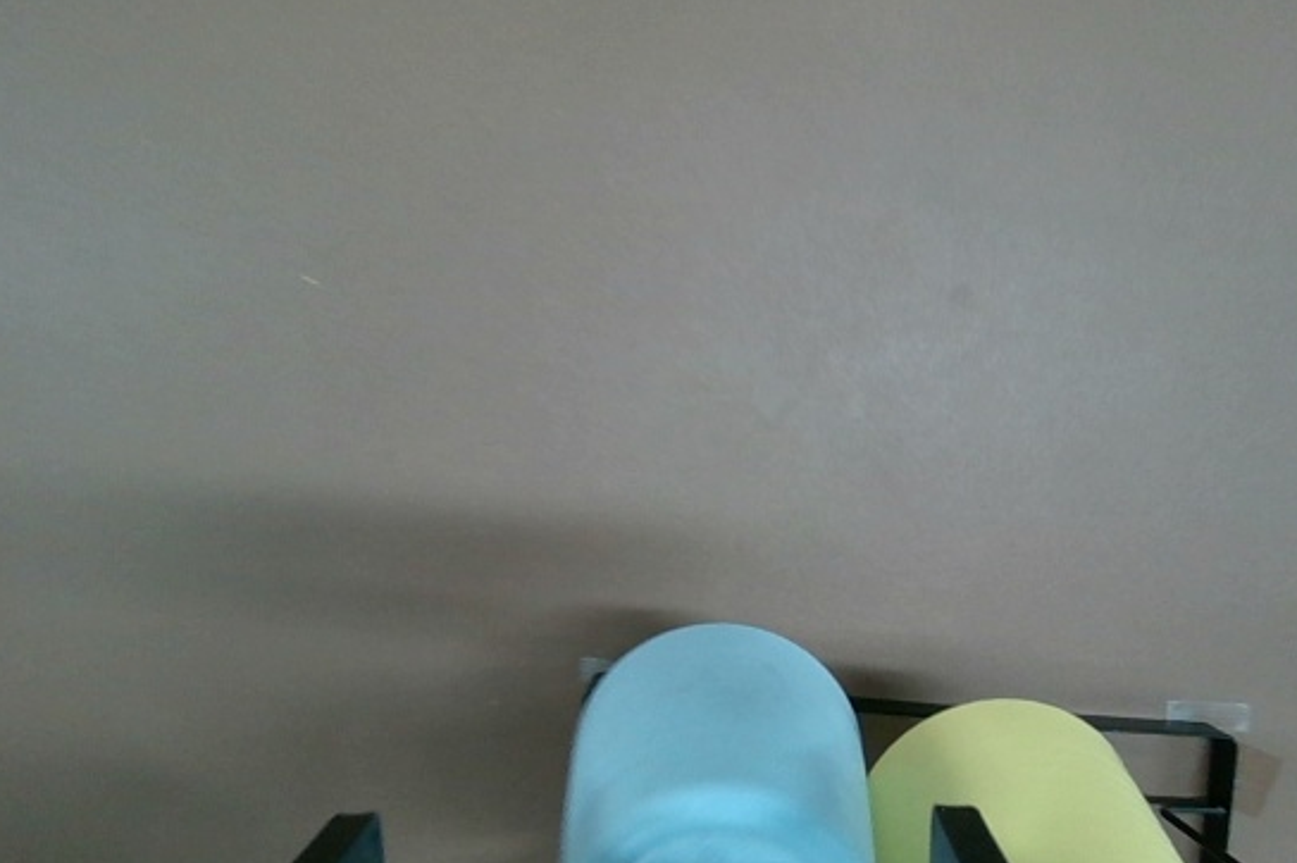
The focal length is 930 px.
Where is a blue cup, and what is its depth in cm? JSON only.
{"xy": [716, 861], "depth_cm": 16.5}
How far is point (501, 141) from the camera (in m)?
0.308
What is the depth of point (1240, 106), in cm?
32.3
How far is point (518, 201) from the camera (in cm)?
31.0
